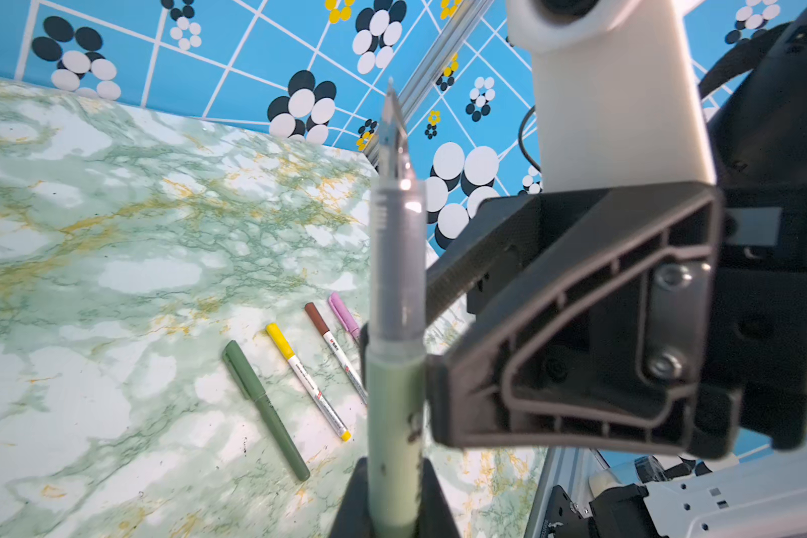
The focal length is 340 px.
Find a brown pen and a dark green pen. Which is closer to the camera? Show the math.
Brown pen: at (335, 350), depth ≈ 40.6 cm
Dark green pen: at (266, 408), depth ≈ 31.1 cm
Compare the depths: 31.1 < 40.6
Closer to the camera: dark green pen
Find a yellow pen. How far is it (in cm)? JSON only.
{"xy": [307, 382], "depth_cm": 35.6}
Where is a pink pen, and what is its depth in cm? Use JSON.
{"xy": [344, 314], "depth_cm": 44.7}
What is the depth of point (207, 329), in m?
0.328
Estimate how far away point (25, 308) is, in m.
0.250
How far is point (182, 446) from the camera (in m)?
0.261
